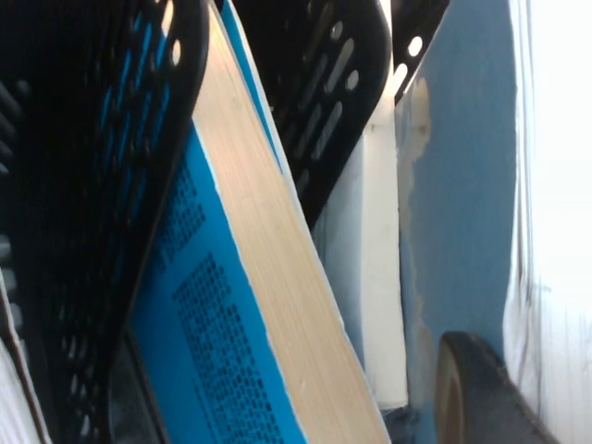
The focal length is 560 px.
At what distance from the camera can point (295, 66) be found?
0.890ft

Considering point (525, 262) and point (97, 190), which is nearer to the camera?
point (525, 262)

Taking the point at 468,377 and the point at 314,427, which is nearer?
the point at 468,377

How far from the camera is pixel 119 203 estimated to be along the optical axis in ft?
0.752

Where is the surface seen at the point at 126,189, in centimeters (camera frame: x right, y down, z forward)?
(-6.6, -1.6, 22.1)

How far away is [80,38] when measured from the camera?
253mm

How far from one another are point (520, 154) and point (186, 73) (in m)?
0.098

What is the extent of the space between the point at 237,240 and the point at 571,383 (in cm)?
9.7

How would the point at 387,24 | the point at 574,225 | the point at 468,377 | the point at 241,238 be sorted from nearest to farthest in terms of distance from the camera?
the point at 468,377 → the point at 574,225 → the point at 241,238 → the point at 387,24

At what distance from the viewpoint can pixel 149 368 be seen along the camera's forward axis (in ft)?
0.803

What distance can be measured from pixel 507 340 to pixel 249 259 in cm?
7.4

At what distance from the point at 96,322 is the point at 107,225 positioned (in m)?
0.053

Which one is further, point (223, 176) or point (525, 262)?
point (223, 176)

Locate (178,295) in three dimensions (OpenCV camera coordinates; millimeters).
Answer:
(-41, 24, 204)

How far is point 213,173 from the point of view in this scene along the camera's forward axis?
0.173 m

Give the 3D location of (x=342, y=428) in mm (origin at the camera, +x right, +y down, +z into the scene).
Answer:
(14, 54, 153)

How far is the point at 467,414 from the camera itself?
0.080 meters

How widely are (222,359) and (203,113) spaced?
80 millimetres

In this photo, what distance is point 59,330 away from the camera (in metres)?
0.323

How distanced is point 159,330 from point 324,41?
5.76 inches

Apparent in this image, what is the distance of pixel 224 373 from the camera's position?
0.603 ft

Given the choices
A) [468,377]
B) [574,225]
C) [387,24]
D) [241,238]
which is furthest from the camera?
[387,24]

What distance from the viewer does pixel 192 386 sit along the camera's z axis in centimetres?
20.7
